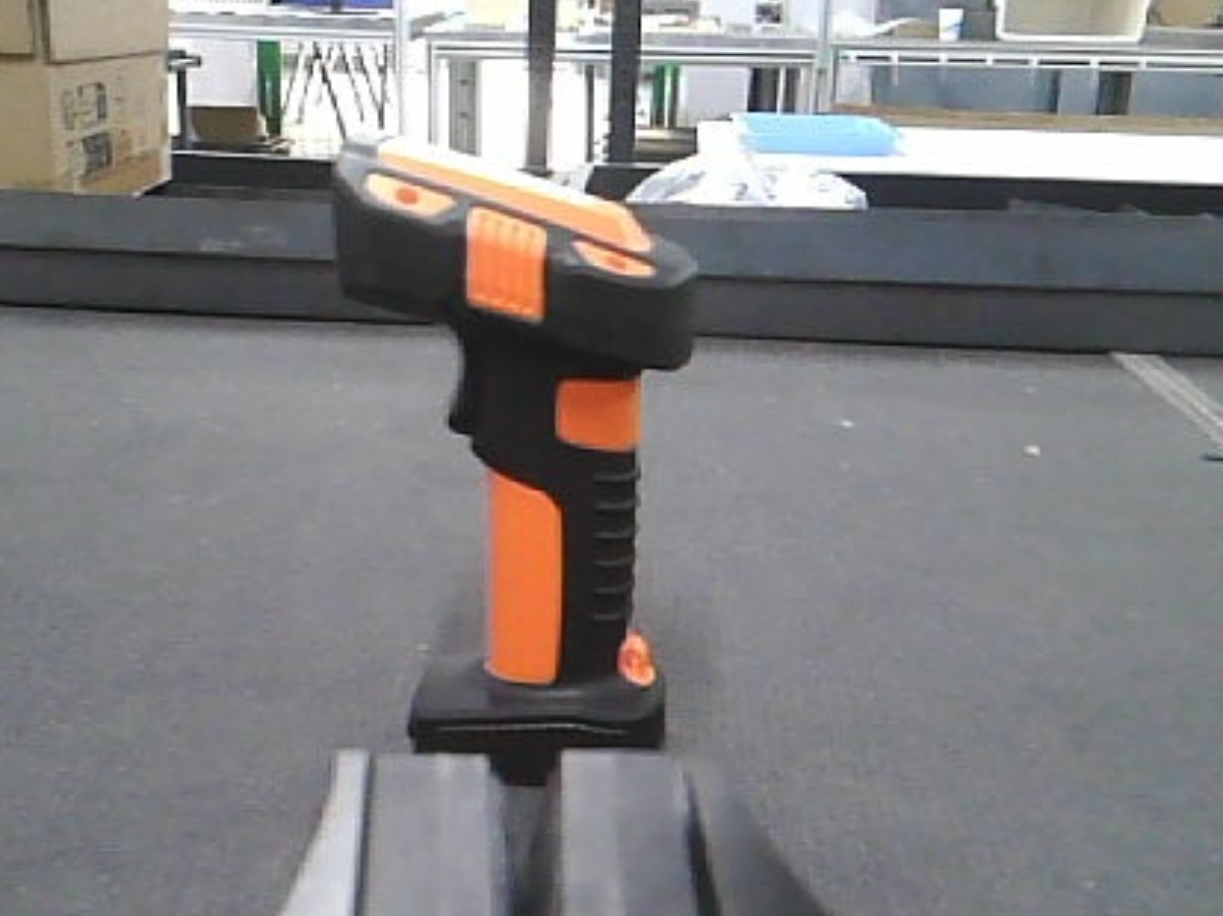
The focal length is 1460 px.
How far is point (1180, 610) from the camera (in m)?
0.568
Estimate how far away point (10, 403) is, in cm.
80.8
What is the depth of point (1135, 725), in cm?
48.3
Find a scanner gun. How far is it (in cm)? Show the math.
Pixel: (539, 441)
Endpoints: (515, 172), (515, 728)
Apparent size = 728 - 172 = 556 px
True size ≈ 16.2 cm
Distance from the camera = focal length * true size / apparent size = 1460 * 16.2 / 556 = 42.5 cm
